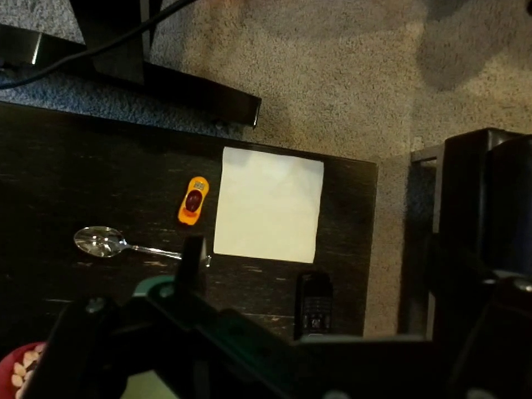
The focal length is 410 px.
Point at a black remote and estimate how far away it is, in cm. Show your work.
Location: (314, 287)
Edge pixels: (296, 305), (332, 306)
Size in the image = √((332 - 296)² + (306 - 305)²) = 36 px
True size ≈ 5.7 cm
Depth = focal length × true size / size in the image = 410 × 5.7 / 36 = 64.9 cm
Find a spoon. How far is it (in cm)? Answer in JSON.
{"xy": [100, 240], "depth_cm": 58.3}
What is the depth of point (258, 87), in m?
1.09
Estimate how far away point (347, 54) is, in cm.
114.8
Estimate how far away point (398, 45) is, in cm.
118.2
